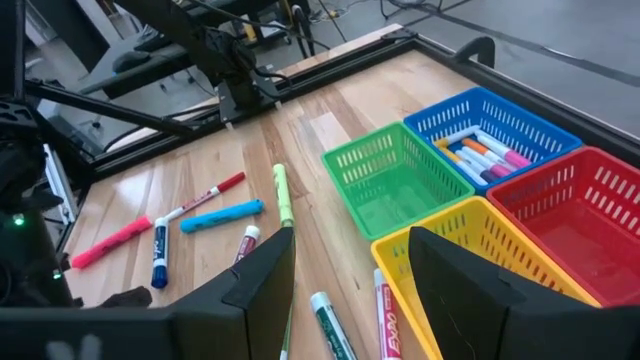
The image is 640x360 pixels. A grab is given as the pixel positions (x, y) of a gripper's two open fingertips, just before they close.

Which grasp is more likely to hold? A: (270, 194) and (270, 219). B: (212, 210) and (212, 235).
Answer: B

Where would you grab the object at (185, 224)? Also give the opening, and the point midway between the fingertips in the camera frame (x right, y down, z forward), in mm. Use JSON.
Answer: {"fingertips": [[224, 235], [235, 201]], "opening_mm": 62, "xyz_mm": [-127, 49, 450]}

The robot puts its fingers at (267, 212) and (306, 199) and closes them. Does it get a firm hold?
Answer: Yes

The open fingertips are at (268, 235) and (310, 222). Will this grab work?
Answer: No

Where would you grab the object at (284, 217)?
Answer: [[272, 200], [297, 191]]

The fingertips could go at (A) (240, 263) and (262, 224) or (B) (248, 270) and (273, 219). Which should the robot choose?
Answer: A

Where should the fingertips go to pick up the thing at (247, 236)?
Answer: [[237, 269], [263, 219]]

